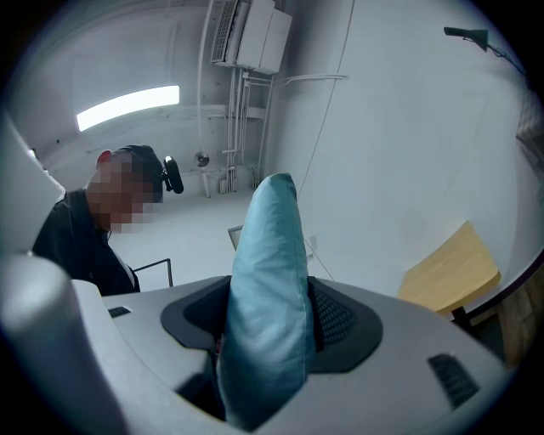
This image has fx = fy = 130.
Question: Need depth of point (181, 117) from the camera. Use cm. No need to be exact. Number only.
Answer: 117

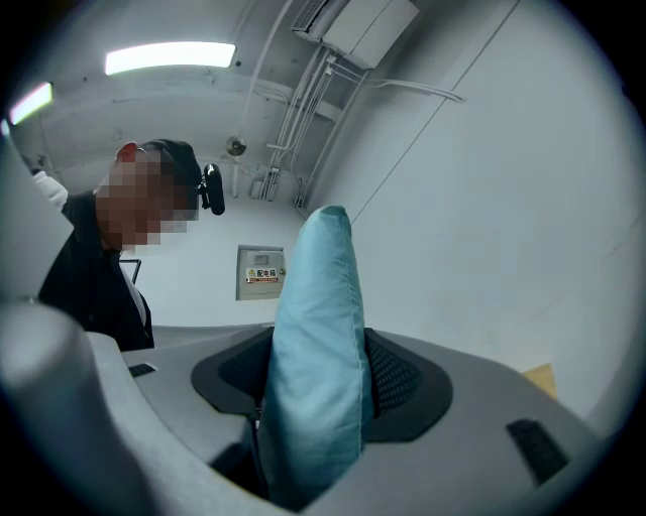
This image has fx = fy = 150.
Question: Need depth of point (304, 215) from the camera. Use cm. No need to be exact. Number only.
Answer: 209

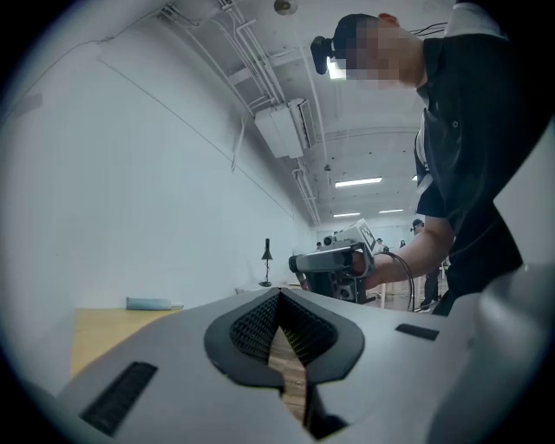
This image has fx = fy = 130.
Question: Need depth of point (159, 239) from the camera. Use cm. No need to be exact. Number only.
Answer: 69

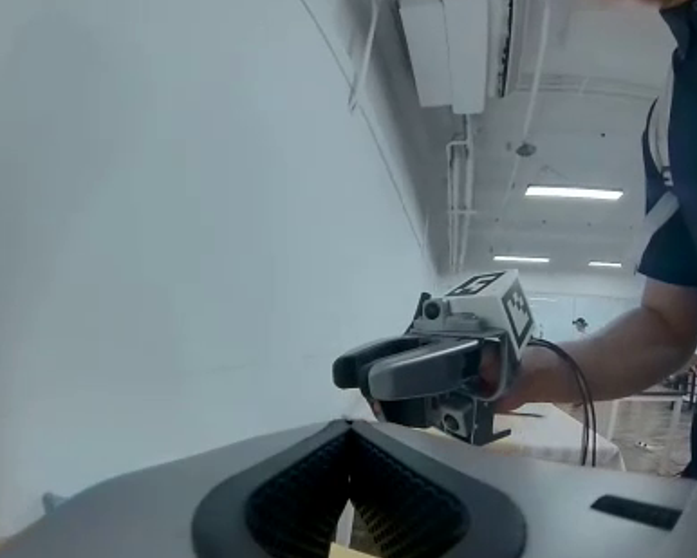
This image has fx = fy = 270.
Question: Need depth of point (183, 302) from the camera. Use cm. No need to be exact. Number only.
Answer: 47

